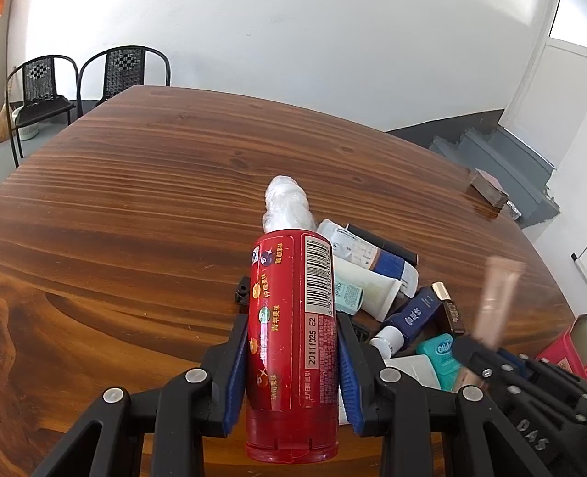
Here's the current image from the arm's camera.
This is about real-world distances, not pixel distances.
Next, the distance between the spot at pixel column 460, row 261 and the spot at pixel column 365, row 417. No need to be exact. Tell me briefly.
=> 33 centimeters or so.
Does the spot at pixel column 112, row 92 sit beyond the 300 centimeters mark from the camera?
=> Nope
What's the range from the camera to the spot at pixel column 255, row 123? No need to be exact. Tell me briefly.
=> Its depth is about 48 centimeters.
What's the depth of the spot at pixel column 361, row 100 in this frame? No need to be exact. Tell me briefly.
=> 166 centimeters, roughly.
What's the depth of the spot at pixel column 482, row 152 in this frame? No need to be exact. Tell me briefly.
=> Roughly 151 centimeters.
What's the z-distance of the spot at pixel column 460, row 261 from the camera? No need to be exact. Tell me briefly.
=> 33 centimeters or so.
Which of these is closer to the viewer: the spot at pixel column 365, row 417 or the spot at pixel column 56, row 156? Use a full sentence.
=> It looks like the spot at pixel column 365, row 417 is nearer.
